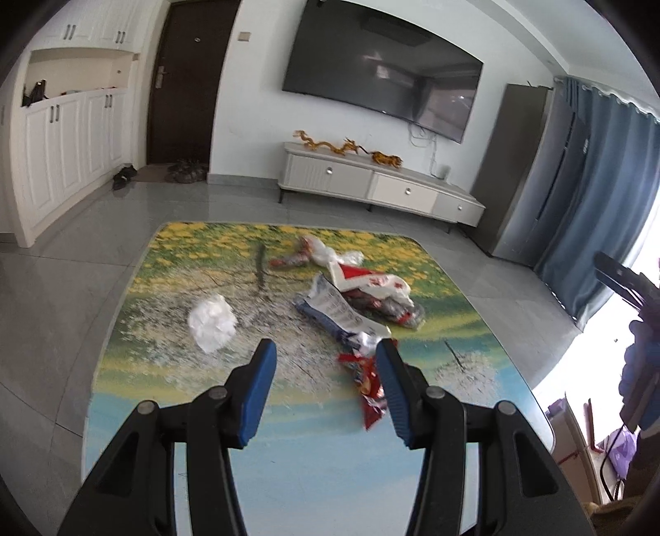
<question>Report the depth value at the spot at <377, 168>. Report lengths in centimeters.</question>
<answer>168.9 centimeters</answer>
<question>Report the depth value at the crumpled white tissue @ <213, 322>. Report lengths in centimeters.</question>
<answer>26.4 centimeters</answer>
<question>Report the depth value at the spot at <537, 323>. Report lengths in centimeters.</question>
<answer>133.2 centimeters</answer>
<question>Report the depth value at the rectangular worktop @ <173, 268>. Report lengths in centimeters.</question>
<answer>34.7 centimeters</answer>
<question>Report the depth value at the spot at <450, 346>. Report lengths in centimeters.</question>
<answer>34.3 centimeters</answer>
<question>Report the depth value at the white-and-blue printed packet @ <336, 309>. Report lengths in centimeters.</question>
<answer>32.3 centimeters</answer>
